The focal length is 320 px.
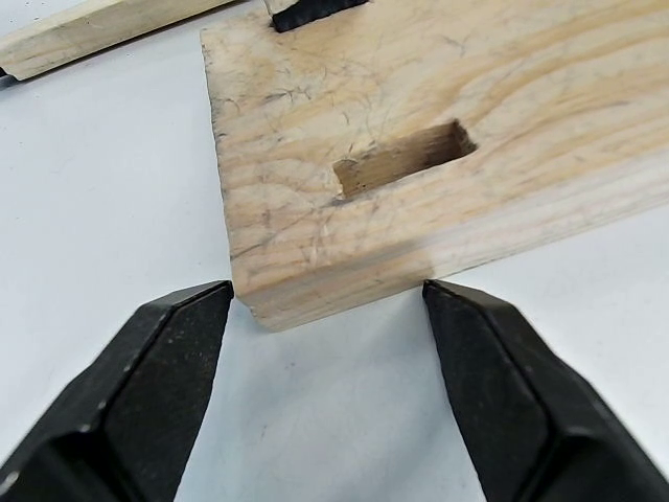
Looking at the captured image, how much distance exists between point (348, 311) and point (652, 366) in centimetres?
8.2

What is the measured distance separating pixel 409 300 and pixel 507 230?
0.112 feet

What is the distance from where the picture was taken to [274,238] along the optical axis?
0.272ft

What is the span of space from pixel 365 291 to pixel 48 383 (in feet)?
0.36

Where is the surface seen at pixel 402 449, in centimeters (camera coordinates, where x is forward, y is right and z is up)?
(8.2, 1.9, -4.6)

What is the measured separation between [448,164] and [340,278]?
0.133 feet

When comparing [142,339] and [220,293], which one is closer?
[142,339]

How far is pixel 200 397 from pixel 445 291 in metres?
0.07

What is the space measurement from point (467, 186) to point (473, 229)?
0.035 feet

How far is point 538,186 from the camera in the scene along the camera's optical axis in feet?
0.24

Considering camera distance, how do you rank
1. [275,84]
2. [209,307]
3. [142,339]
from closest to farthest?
[142,339] → [209,307] → [275,84]

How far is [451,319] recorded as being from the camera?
0.08m

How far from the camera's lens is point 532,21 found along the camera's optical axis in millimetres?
101

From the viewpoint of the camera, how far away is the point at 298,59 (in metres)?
0.11

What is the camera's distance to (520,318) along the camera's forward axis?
0.07 metres

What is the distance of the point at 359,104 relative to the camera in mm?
96

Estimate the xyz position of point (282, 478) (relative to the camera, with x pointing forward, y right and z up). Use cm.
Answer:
(8.4, -1.3, -5.5)

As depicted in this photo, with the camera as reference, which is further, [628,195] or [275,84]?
[275,84]

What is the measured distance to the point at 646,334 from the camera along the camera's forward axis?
0.09 metres

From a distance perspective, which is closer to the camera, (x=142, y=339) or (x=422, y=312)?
(x=142, y=339)

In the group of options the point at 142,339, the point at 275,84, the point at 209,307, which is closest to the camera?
the point at 142,339

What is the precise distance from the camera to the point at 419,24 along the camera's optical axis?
108 mm

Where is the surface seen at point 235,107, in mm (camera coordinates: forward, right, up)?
(111, -33, 57)
